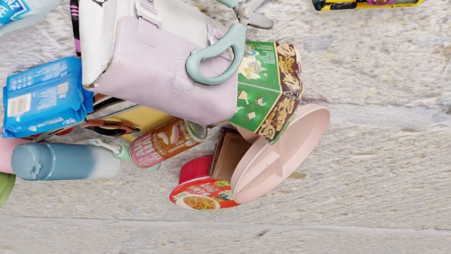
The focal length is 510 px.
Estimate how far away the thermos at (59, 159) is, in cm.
89.4
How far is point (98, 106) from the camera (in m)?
0.83
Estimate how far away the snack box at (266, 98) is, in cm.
74.1
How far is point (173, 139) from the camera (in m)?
0.87
